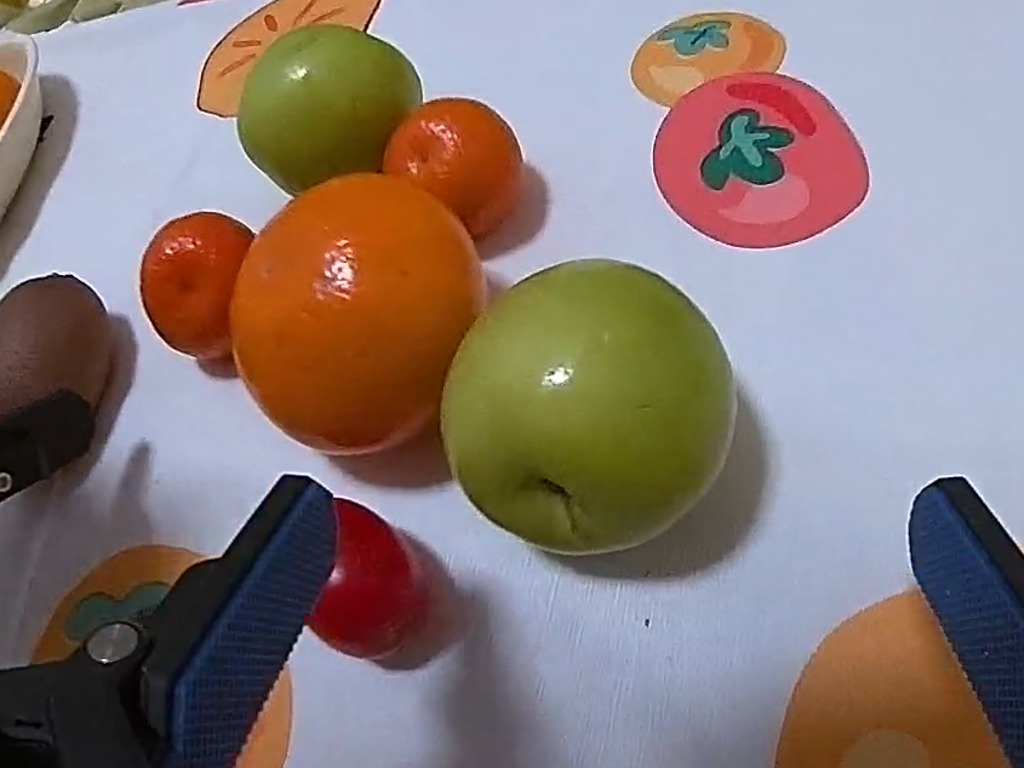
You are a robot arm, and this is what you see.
> Panning a tight window horizontally from the big round orange at (355, 302) toward the green apple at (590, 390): is that a pan to the right or left?
Right
> If this photo were rotated 180 degrees, would the green apple end up to the left or right of the big round orange at (355, 302)?
Left
